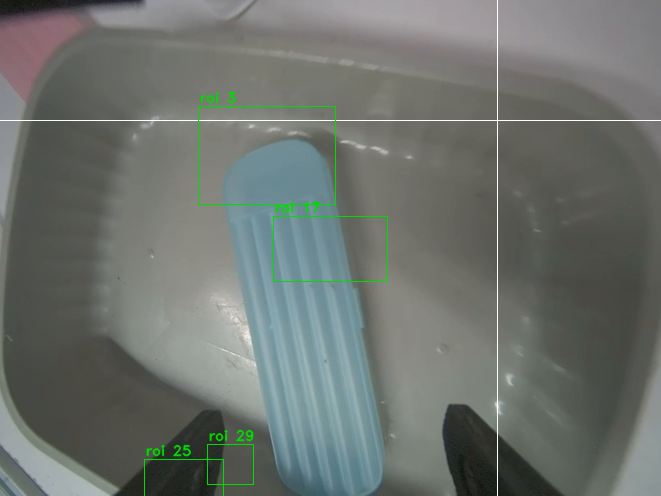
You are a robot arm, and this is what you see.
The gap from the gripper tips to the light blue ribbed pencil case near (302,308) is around 0.076 m.
